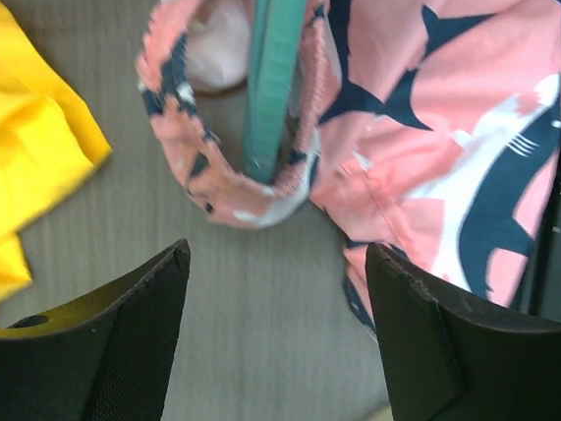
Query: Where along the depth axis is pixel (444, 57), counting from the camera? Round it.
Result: ~21 centimeters
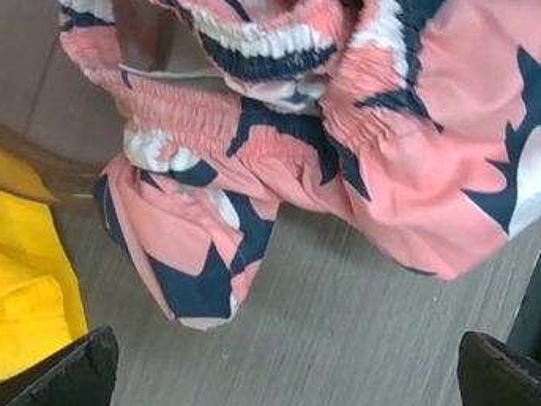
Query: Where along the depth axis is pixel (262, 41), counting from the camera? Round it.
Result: ~22 centimeters
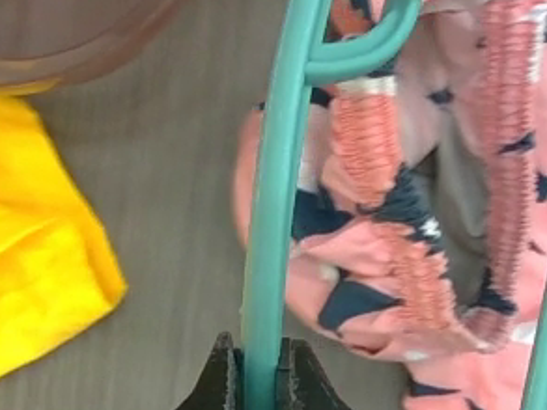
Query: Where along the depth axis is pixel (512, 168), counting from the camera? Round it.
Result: ~26 centimeters
